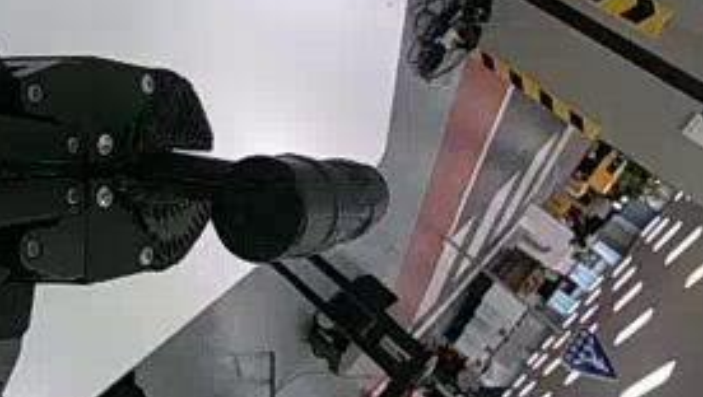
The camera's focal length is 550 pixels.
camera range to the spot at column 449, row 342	984 centimeters
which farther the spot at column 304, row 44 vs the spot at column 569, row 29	the spot at column 569, row 29
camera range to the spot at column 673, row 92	226 centimeters
